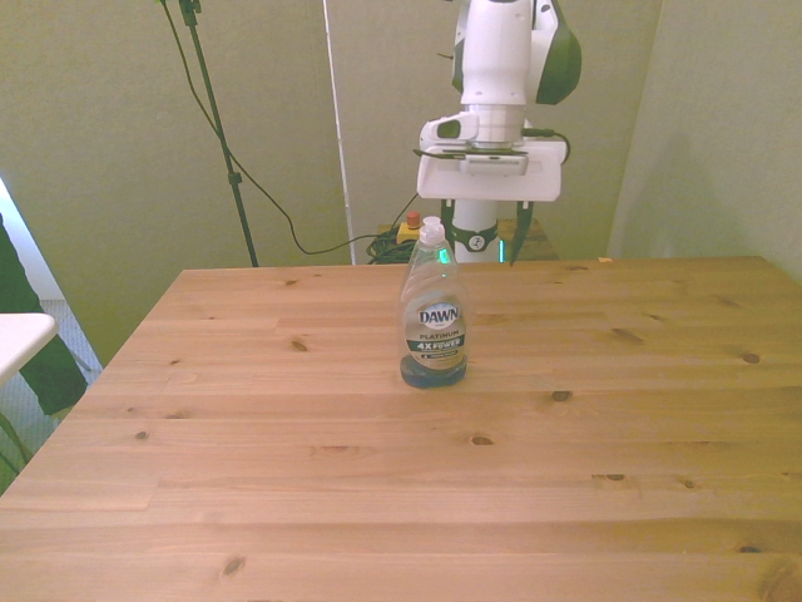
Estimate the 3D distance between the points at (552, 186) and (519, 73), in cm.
15.1
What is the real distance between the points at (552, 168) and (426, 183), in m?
0.170
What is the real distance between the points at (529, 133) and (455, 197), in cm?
12.9
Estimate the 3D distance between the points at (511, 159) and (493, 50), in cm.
13.8
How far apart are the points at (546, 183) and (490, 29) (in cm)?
20.6
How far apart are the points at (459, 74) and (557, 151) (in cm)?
16.9
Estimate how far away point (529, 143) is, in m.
0.656
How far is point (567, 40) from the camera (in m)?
0.667
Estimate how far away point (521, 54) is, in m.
0.602
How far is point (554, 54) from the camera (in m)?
0.667
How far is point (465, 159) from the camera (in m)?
0.672
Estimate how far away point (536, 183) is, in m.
0.671
